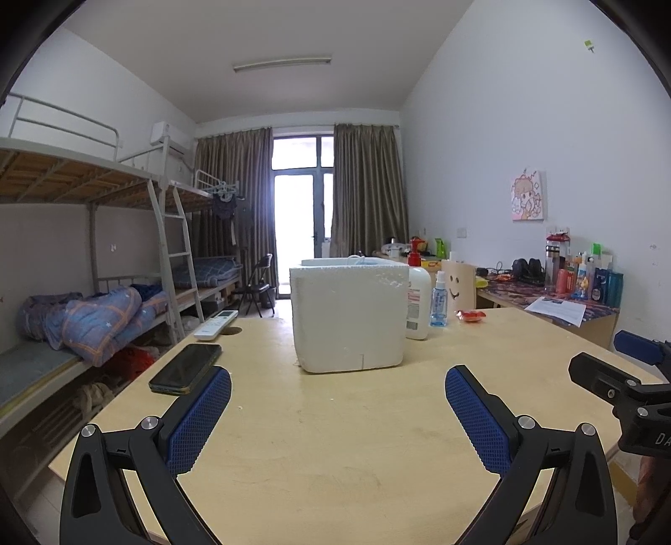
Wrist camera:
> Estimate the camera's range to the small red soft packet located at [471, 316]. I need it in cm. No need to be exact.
It's 58 centimeters away.
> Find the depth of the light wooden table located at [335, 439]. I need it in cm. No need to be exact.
24 centimeters.
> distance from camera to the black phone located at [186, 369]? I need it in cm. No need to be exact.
35 centimeters or so.
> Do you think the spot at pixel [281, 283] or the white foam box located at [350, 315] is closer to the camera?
I'd say the white foam box located at [350, 315].
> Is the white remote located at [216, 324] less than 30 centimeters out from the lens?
Nope
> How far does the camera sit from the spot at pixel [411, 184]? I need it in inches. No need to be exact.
Depth: 132 inches.
